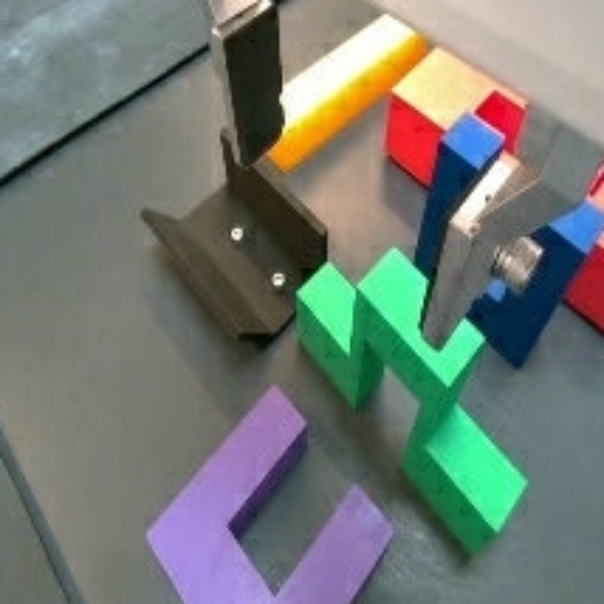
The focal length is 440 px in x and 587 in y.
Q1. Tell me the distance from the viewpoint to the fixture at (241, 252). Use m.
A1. The camera is 0.361 m from the fixture at (241, 252).

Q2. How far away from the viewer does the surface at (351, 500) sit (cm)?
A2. About 25.0 cm from the camera.

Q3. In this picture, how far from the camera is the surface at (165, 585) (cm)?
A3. 26.2 cm, roughly.

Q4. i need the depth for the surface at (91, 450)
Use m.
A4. Estimated at 0.300 m.

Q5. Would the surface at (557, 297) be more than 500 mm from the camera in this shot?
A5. no

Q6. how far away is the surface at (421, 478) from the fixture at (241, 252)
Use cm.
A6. Roughly 19.1 cm.

